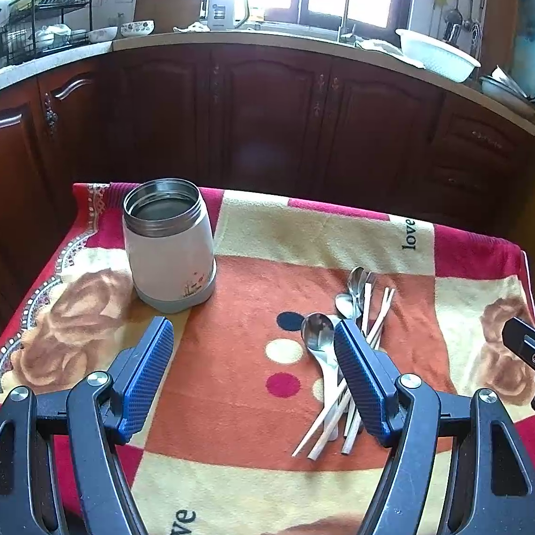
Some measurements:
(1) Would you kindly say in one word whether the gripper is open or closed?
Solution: Open
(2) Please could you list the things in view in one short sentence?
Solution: In view are a white container with a metal rim, spoons and other utensils, a patterned cloth, dark wooden cabinets, a countertop with bowls and a white basin, and black and blue gripper jaws.
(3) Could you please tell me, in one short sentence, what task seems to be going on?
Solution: The gripper seems to be about to handle the items on the covered table, perhaps to put the utensils into the container.
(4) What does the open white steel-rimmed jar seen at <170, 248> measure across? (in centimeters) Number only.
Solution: 9.4
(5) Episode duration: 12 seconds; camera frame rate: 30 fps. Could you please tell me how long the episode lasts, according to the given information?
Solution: 12 seconds
